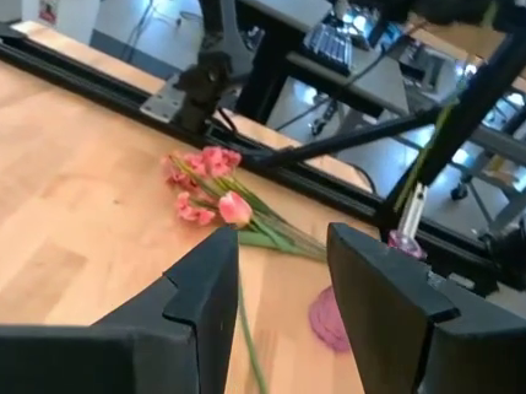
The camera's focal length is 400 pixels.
**left or right to line up w/ the pink disc?**
right

**In the gripper frame, where vertically is the pink disc compared with the gripper's line of pointing, in cm?**
down: 25.8 cm

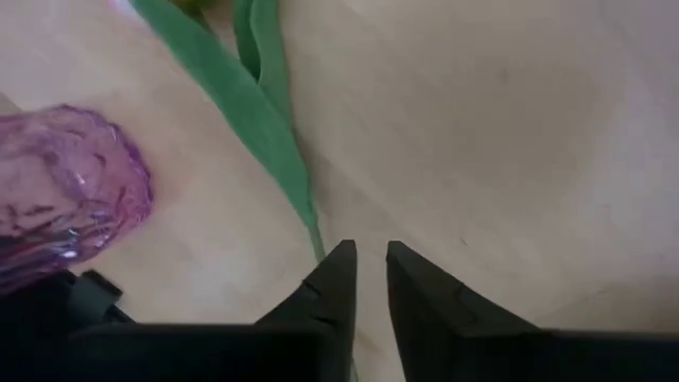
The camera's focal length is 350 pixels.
**left or right to line up w/ the thin green stem at (315, 236)?**
left

**In the gripper frame, where vertically is the pink bloom at (64, 191) compared with the gripper's line of pointing, in cm?**
up: 0.7 cm

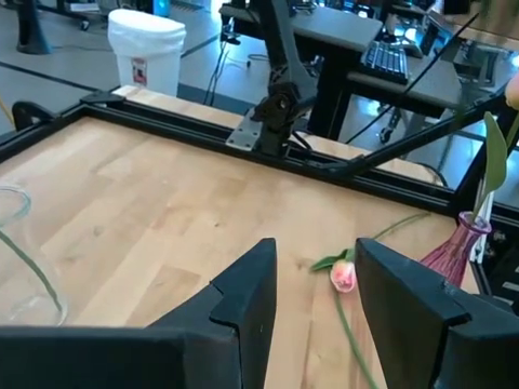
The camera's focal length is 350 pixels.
**left or right to line up w/ the small pink vase at (457, 247)?**
right

**In the gripper frame, where vertically is the pink bud at (342, 275) compared with the gripper's line of pointing, in cm?**
down: 20.4 cm

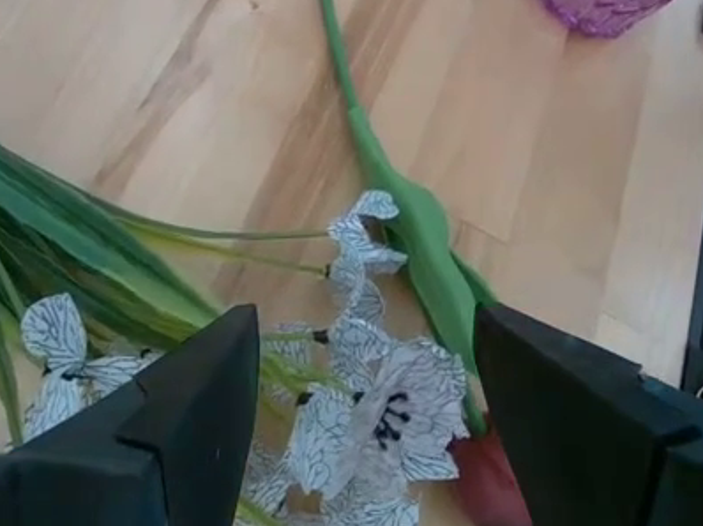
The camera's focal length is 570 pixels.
**left or right to line up w/ the pale white-grey veined spray at (385, 415)?**
right

**In the gripper frame, where vertically is the pale white-grey veined spray at (385, 415) compared with the gripper's line of pointing, in cm?**
down: 4.3 cm

